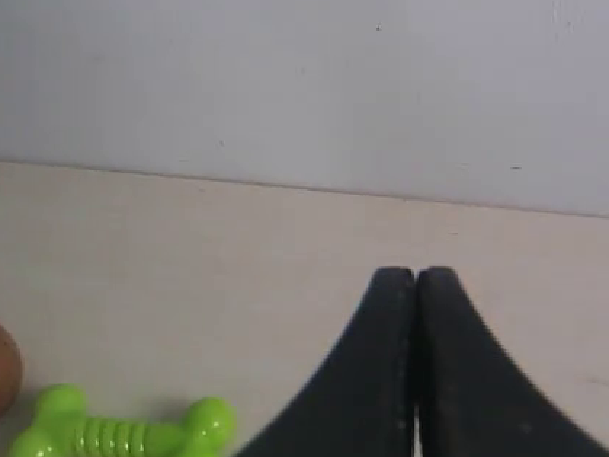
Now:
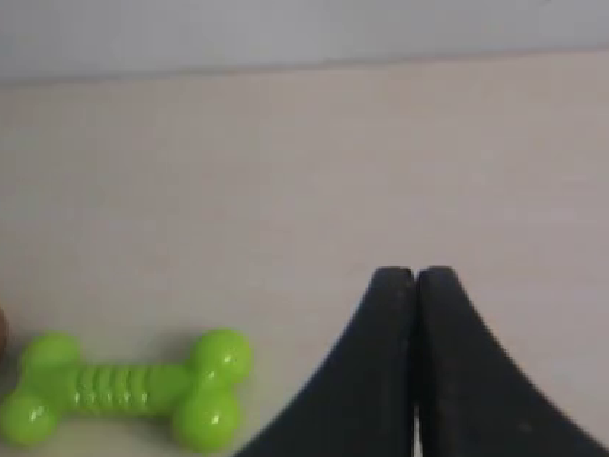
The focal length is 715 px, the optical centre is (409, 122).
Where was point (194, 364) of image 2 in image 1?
[188, 424]
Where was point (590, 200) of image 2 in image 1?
[528, 333]
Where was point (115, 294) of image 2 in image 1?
[120, 361]
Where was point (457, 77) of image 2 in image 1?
[433, 219]
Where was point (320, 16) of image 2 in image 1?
[330, 153]
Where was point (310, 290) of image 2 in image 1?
[290, 378]
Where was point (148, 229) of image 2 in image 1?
[156, 309]
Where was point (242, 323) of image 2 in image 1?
[228, 399]
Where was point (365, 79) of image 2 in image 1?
[357, 209]
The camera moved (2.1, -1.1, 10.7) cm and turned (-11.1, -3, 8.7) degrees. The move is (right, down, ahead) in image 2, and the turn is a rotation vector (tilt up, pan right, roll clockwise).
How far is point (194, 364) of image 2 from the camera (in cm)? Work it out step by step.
Match in image 1: (188, 424)
Lens distortion: small
With the camera's turn undone = (188, 424) rotated by (11.1, 3, -8.7) degrees = (275, 293)
Parallax in x = 275 − 194 = 81 px
Pixels from centre = 275 − 409 = -134 px
Depth = (focal length × move right − pixels from centre × move ahead) ÷ parallax = (715 × 2.1 − (-134) × 10.7) ÷ 81 = (1501.5 − (-1433.8)) ÷ 81 = 2935.3 ÷ 81 = 36.2 cm
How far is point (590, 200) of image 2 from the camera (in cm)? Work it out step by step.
Match in image 1: (528, 333)
Lens distortion: small
With the camera's turn undone = (528, 333) rotated by (11.1, 3, -8.7) degrees = (582, 168)
Parallax in y = 168 − 200 = -32 px
Pixels from centre = 168 − 122 = 46 px
Depth = (focal length × move down − pixels from centre × move ahead) ÷ parallax = (715 × (-1.1) − 46 × 10.7) ÷ (-32) = (-786.5 − 492.2) ÷ (-32) = -1278.7 ÷ (-32) = 40.0 cm
